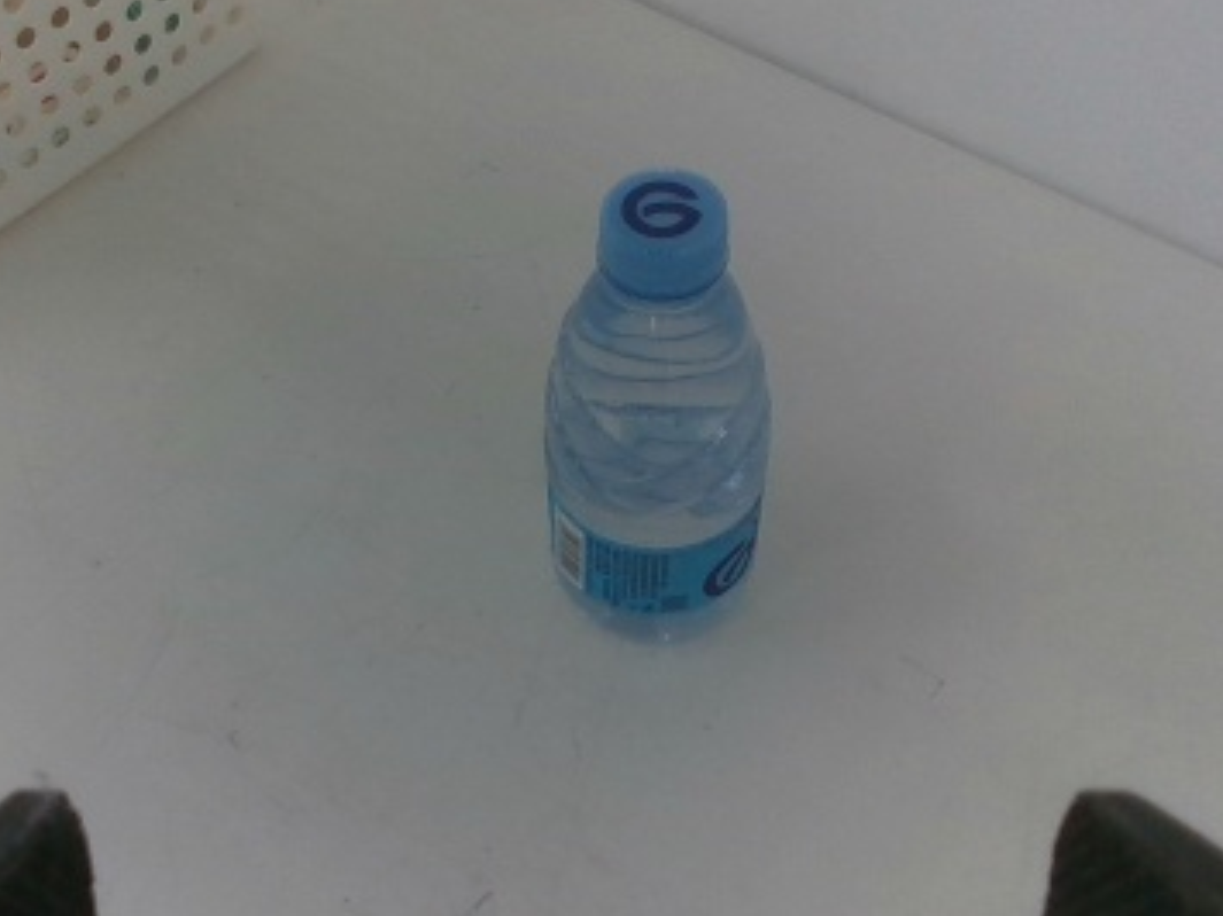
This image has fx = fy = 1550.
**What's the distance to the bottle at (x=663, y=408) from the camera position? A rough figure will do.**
43 centimeters

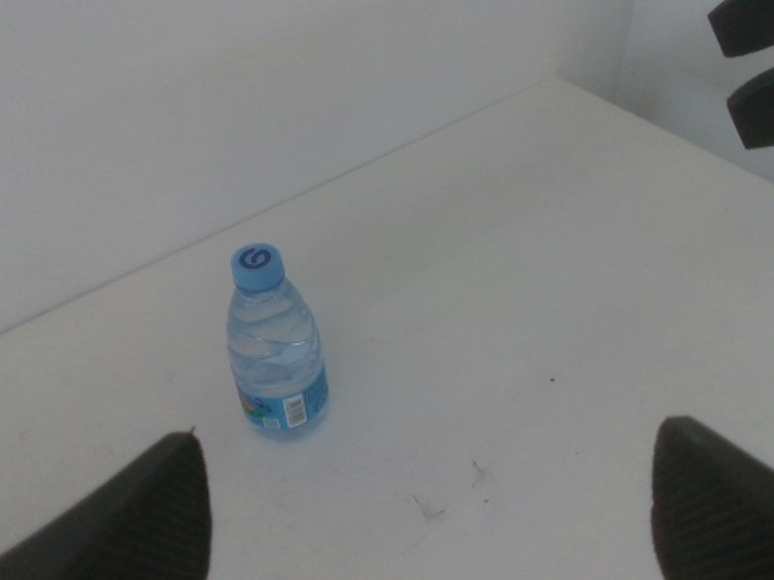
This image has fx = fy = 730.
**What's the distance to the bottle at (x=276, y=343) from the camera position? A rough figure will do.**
48 centimeters

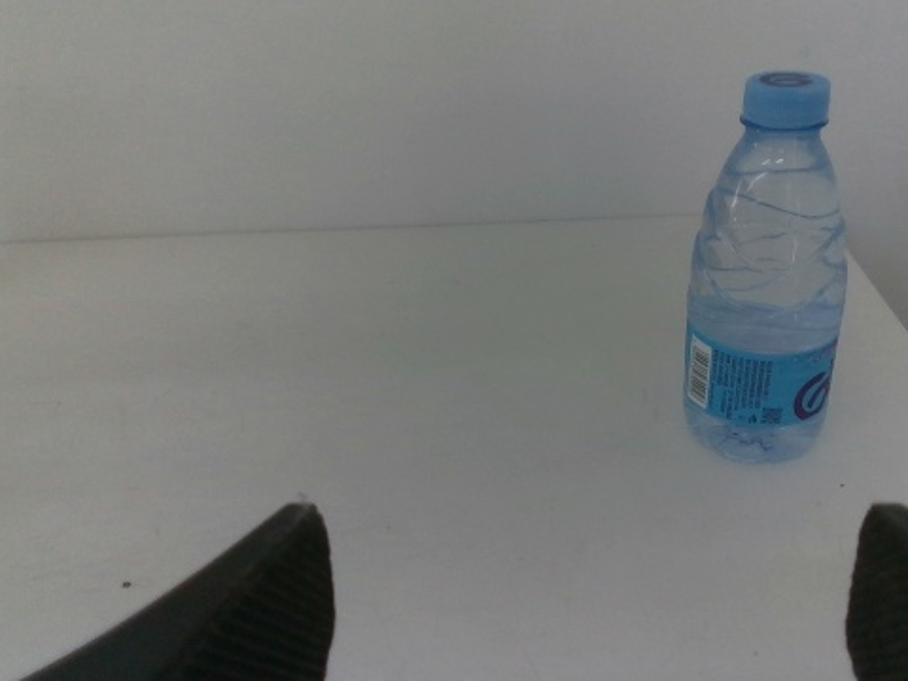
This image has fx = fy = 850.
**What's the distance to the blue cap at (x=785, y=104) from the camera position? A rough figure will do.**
31 centimeters

